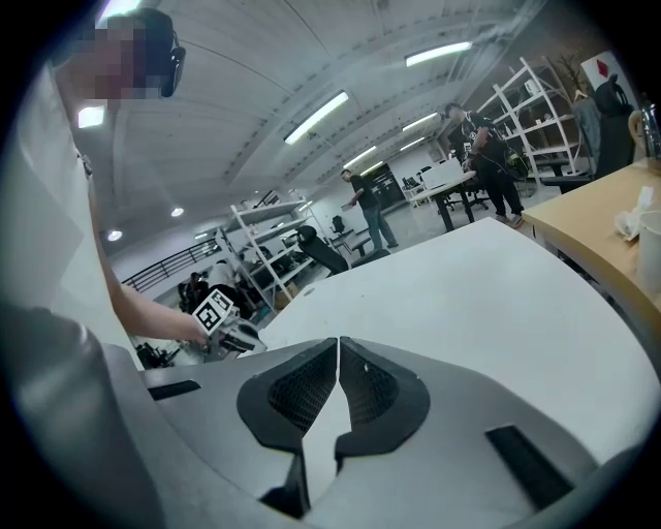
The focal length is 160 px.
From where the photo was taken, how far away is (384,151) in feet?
15.54

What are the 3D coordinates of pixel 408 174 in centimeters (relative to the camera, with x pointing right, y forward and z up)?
(255.6, 494.1, 327.0)

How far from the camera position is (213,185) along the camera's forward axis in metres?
2.33

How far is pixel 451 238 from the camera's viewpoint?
393 millimetres

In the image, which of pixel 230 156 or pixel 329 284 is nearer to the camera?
pixel 329 284

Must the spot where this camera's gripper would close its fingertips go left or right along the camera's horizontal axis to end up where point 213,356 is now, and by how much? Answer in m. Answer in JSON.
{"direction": "left", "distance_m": 0.306}

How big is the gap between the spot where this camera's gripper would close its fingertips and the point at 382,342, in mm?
162

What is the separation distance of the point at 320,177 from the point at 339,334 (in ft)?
18.14

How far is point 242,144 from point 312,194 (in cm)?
321.4

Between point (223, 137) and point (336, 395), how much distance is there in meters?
2.92

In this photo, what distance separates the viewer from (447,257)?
327 millimetres

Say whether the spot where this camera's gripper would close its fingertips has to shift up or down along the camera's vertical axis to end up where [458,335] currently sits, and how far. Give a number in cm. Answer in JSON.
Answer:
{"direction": "down", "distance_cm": 3.9}

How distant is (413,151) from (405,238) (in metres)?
4.02

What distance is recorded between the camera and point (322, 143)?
10.205 ft

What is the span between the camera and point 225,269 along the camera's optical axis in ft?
8.40

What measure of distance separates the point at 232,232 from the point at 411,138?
6.30 metres

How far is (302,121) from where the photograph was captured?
1.78 metres

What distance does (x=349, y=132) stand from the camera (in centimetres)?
303.1

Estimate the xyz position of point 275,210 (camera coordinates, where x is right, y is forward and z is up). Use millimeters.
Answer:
(-1212, 2815, 1042)

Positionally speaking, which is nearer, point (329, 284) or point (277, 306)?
point (329, 284)

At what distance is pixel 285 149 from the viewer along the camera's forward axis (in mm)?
2754

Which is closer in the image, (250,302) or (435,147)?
(250,302)

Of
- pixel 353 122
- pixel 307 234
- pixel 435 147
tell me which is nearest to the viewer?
pixel 307 234

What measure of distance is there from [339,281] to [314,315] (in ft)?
0.60

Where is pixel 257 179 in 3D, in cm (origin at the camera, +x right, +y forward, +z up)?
(-193.4, 325.6, 204.6)

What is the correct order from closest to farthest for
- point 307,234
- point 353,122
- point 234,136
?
point 307,234 → point 234,136 → point 353,122

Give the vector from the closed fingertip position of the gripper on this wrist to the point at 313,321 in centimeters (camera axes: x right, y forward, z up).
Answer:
(-6.1, 30.7, -10.6)
